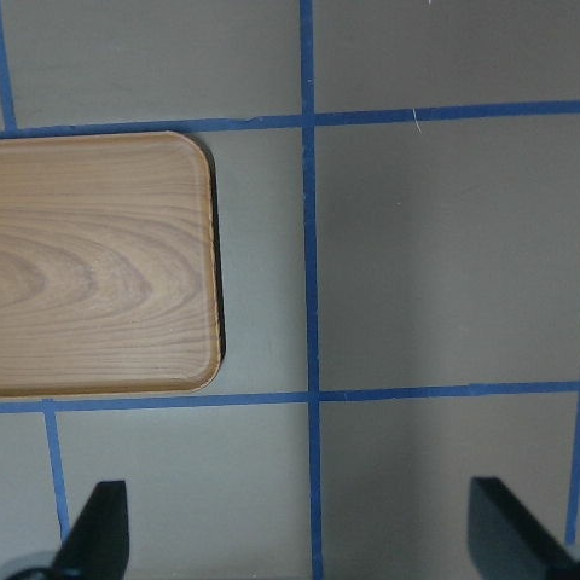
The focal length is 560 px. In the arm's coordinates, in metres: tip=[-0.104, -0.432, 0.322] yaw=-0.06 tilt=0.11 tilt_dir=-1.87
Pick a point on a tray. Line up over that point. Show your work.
Tray: pixel (36, 266)
Spot straight below the gripper: (275, 277)
Error right in the image ~ -0.204 m
Error up in the image ~ 0.012 m
Image right, in the arm's axes = (cos(yaw), sin(yaw)) = (cos(-0.06), sin(-0.06)) = (0.998, -0.060)
Image up, in the arm's axes = (-sin(yaw), cos(yaw)) = (0.060, 0.998)
Move = error right * image right + error up * image up = -0.204 * (0.998, -0.060) + 0.012 * (0.060, 0.998) = (-0.203, 0.024) m
Goal = tip + move = (-0.104, -0.432) + (-0.203, 0.024) = (-0.307, -0.408) m
Distance to move = sqrt((-0.203)**2 + 0.024**2) = 0.204 m
Lined up already (within 0.02 m)? 0.204 >= 0.02, so no
